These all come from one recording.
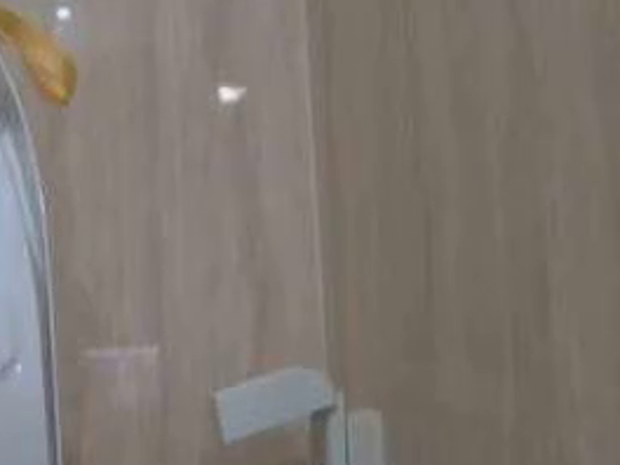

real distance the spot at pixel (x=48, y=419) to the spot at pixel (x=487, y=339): 0.283 metres.
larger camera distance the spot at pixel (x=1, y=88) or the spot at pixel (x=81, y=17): The spot at pixel (x=81, y=17).
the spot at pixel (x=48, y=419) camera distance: 0.429 metres.
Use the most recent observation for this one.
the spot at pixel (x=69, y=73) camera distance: 0.559 metres.
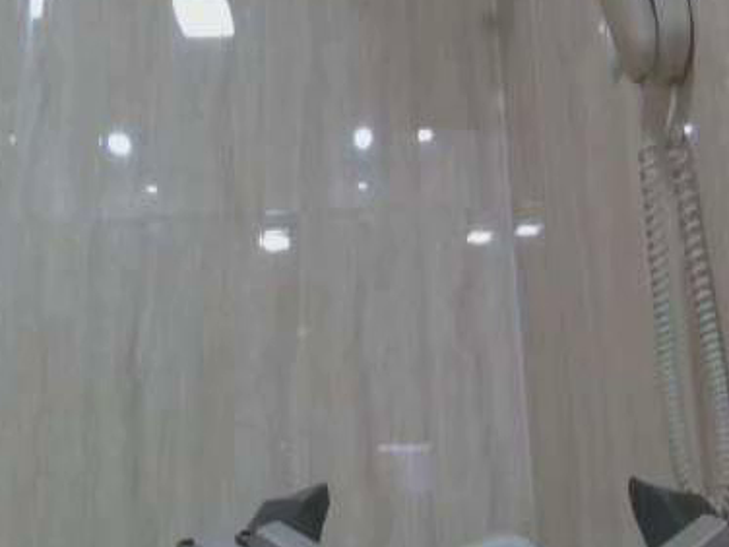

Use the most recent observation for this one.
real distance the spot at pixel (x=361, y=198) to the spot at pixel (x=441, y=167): 0.160 metres.
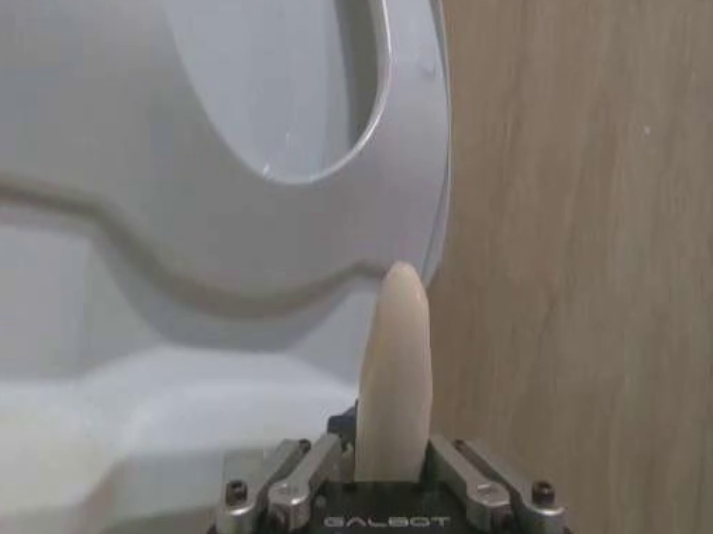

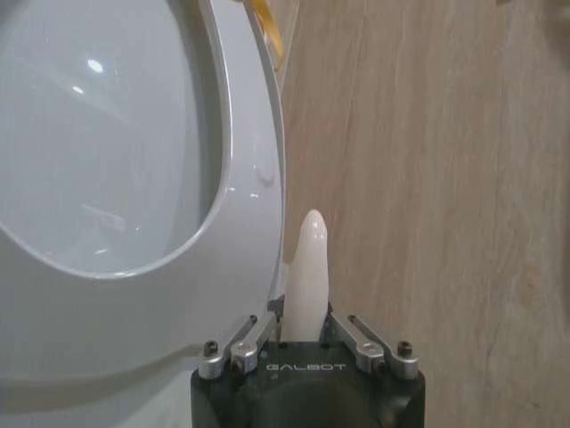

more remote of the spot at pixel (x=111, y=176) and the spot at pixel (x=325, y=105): The spot at pixel (x=325, y=105).
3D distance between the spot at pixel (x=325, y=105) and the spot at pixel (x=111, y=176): 0.565 metres.
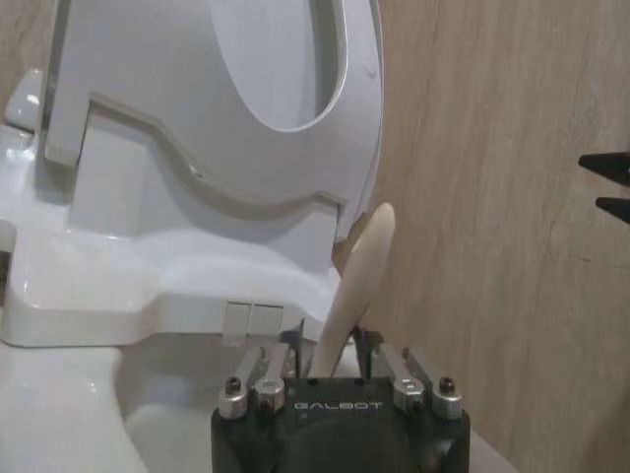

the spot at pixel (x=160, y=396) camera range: 0.347 metres.
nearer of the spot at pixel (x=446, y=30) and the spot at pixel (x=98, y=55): The spot at pixel (x=98, y=55).
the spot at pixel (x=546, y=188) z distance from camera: 0.539 metres.
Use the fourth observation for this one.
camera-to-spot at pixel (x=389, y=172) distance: 0.571 metres.
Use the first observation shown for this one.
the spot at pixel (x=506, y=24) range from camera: 0.502 metres.
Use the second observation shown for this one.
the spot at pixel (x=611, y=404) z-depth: 0.657 metres.
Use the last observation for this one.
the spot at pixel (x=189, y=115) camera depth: 0.316 metres.
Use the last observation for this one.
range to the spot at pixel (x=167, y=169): 0.332 metres.
